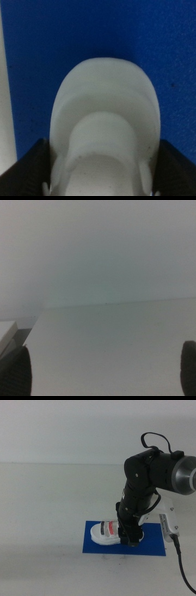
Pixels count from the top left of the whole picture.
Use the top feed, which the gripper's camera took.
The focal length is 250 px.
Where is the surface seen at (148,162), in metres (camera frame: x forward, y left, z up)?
(0.112, -0.023, -0.029)

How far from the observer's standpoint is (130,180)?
0.323ft

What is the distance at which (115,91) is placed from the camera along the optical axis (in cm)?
10.8

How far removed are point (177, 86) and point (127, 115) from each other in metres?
0.031

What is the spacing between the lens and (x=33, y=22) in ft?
0.371

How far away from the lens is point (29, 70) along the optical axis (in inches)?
4.85

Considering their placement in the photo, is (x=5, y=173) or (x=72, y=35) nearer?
(x=5, y=173)

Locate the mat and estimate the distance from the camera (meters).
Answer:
(185, 65), 0.116 meters

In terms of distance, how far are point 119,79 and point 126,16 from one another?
1.10 inches

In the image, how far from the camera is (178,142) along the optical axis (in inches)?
5.24

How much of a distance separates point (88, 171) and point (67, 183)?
1.1 centimetres

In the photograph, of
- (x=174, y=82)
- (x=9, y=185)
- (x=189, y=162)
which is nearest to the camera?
(x=9, y=185)

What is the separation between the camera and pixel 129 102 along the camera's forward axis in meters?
0.107

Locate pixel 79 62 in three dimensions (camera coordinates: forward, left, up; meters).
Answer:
(0.119, 0.009, 0.017)

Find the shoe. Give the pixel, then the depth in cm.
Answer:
(103,130), 10.1 cm

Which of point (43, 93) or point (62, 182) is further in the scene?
point (43, 93)

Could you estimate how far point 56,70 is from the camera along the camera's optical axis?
4.78 inches

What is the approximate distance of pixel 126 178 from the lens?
0.098 m

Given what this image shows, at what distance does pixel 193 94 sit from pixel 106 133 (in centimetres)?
5.0
